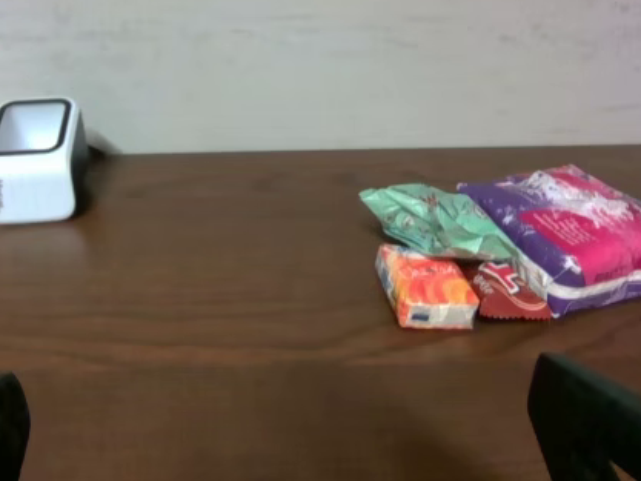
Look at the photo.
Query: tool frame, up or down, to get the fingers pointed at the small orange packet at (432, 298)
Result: down
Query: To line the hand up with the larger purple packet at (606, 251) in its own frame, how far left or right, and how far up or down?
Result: 22.7 cm to the right and 8.2 cm down
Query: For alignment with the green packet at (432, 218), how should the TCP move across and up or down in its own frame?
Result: 12.3 cm to the right and 7.9 cm down
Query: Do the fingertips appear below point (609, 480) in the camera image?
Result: no
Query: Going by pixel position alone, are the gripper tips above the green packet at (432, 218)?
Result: no
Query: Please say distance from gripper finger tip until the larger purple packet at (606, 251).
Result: 33.1 cm
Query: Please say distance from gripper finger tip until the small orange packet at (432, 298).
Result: 26.4 cm
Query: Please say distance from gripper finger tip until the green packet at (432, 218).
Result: 31.0 cm
